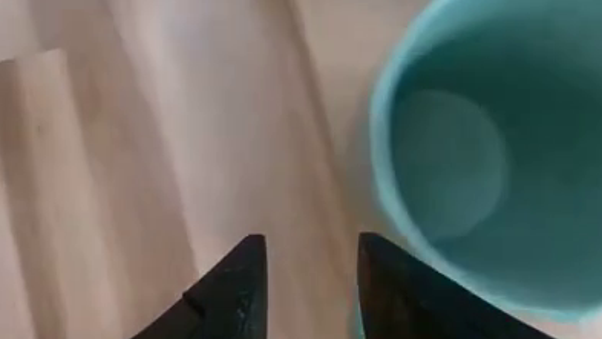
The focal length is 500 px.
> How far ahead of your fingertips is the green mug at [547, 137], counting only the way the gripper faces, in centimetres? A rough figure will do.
Estimated 9 centimetres.
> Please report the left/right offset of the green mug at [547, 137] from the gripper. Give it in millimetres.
Should be 100 millimetres to the right.
